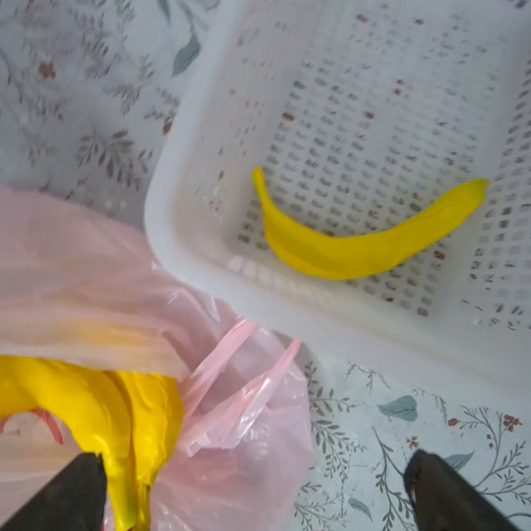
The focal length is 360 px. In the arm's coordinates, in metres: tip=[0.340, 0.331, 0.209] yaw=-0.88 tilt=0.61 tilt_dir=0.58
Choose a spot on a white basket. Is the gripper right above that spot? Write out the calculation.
White basket: at (384, 79)
Spot straight below the gripper: (242, 380)
Offset right in the picture: about 0.123 m
Offset up in the picture: about 0.241 m
Picture right, in the arm's axes = (cos(yaw), sin(yaw)) = (cos(-0.88), sin(-0.88)) = (0.637, -0.771)
Picture up, in the arm's axes = (-sin(yaw), cos(yaw)) = (0.771, 0.637)
Move = offset right * picture right + offset up * picture up = 0.123 * (0.637, -0.771) + 0.241 * (0.771, 0.637) = (0.264, 0.059) m
Target = tip + move = (0.340, 0.331) + (0.264, 0.059) = (0.604, 0.390) m
Length of the move = sqrt(0.264^2 + 0.059^2) = 0.271 m
Lined up (within 0.02 m)? 0.271 >= 0.02, so no
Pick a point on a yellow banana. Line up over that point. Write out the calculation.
Yellow banana: at (324, 257)
Spot straight below the gripper: (242, 380)
Offset right in the picture: about 0.063 m
Offset up in the picture: about 0.088 m
Picture right, in the arm's axes = (cos(yaw), sin(yaw)) = (cos(-0.88), sin(-0.88)) = (0.637, -0.771)
Picture up, in the arm's axes = (-sin(yaw), cos(yaw)) = (0.771, 0.637)
Move = offset right * picture right + offset up * picture up = 0.063 * (0.637, -0.771) + 0.088 * (0.771, 0.637) = (0.108, 0.007) m
Target = tip + move = (0.340, 0.331) + (0.108, 0.007) = (0.448, 0.338) m
Length of the move = sqrt(0.108^2 + 0.007^2) = 0.108 m
Lined up already (within 0.02 m)? 0.108 >= 0.02, so no
